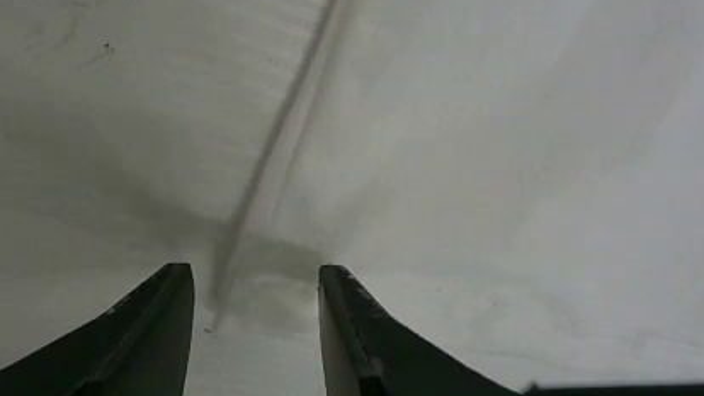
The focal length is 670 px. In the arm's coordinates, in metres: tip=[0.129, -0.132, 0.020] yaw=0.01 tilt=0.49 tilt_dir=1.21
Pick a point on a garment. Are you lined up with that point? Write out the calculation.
Garment: at (592, 45)
Spot straight below the gripper: (241, 248)
Offset right in the picture: about 0.083 m
Offset up in the picture: about 0.047 m
Picture right, in the arm's axes = (cos(yaw), sin(yaw)) = (cos(0.01), sin(0.01)) = (1.000, 0.010)
Picture up, in the arm's axes = (-sin(yaw), cos(yaw)) = (-0.010, 1.000)
Move = offset right * picture right + offset up * picture up = 0.083 * (1.000, 0.010) + 0.047 * (-0.010, 1.000) = (0.083, 0.048) m
Goal = tip + move = (0.129, -0.132) + (0.083, 0.048) = (0.212, -0.084) m
Distance to move = sqrt(0.083^2 + 0.048^2) = 0.096 m
Lined up (within 0.02 m)? 0.096 >= 0.02, so no
